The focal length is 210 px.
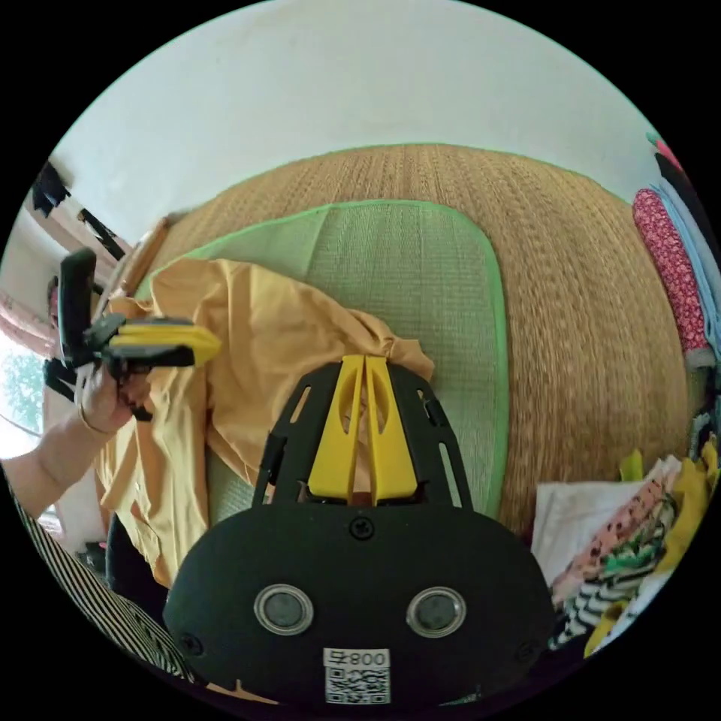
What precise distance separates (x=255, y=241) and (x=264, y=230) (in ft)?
0.106

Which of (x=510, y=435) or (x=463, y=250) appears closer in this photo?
(x=510, y=435)

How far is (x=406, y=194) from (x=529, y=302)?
11.70 inches

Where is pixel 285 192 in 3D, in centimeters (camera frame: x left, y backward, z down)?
(20.7, -42.1, -46.6)

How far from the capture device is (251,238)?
383mm

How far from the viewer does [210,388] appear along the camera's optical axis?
0.262 m

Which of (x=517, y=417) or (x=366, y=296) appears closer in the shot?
(x=517, y=417)

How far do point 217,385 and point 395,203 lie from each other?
42.1 cm

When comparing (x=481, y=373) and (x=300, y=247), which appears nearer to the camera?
(x=481, y=373)

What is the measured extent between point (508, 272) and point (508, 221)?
12.3 centimetres

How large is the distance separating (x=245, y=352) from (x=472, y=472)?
0.318 metres

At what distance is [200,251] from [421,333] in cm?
65.7

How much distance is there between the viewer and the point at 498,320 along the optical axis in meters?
0.216

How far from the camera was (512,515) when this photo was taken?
157mm

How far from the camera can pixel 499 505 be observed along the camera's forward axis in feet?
0.541

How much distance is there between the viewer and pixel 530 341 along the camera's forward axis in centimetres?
20.3

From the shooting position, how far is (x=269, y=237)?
36.3cm

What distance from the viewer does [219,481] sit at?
249 millimetres

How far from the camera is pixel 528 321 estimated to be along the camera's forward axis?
21.0 centimetres

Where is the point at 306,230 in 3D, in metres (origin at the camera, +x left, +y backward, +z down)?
(0.105, -0.337, -0.257)

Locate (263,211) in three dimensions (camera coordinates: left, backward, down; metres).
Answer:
(0.253, -0.415, -0.401)
